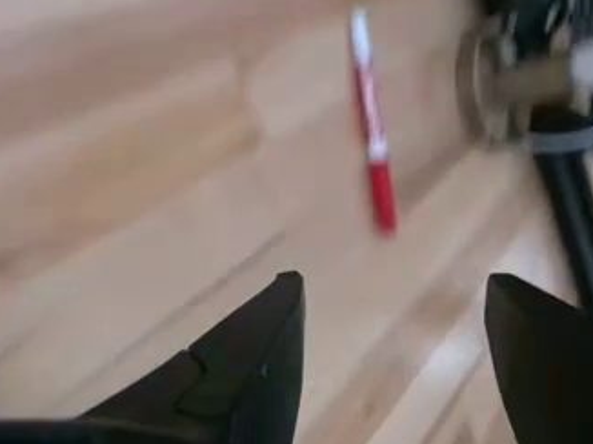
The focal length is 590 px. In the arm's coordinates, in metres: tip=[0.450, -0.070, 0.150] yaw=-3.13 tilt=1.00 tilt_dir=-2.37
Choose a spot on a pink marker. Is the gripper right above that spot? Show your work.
Pink marker: at (362, 42)
Going straight down, the gripper lands at: (46, 333)
Gap right in the image ≈ 0.160 m
Gap up in the image ≈ 0.181 m
Image right, in the arm's axes = (cos(yaw), sin(yaw)) = (cos(-3.13), sin(-3.13)) = (-1.000, -0.012)
Image up, in the arm's axes = (-sin(yaw), cos(yaw)) = (0.012, -1.000)
Move = gap right × image right + gap up × image up = 0.160 × (-1.000, -0.012) + 0.181 × (0.012, -1.000) = (-0.158, -0.183) m
New position = tip + move = (0.450, -0.070) + (-0.158, -0.183) = (0.292, -0.253) m
Distance to move = √((-0.158)² + (-0.183)²) = 0.242 m
Lined up (within 0.02 m)? 0.242 ≥ 0.02, so no
